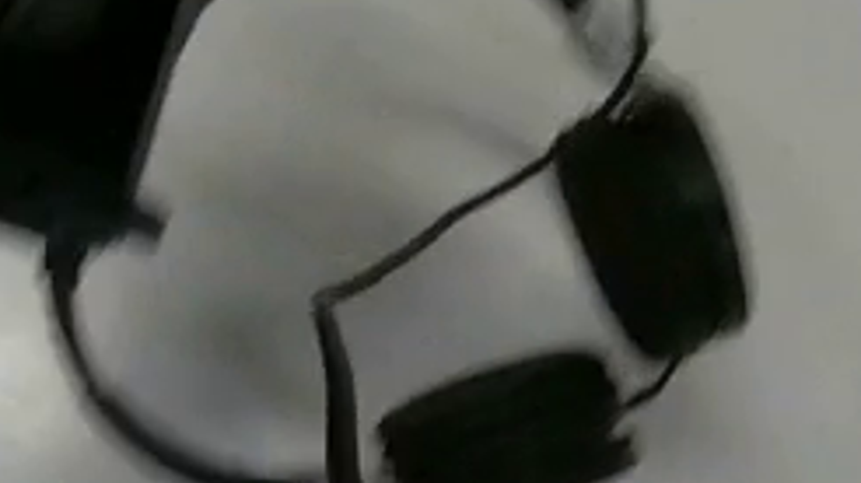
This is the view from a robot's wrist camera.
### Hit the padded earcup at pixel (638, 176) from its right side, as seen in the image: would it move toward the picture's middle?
yes

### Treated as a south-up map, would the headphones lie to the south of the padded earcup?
no

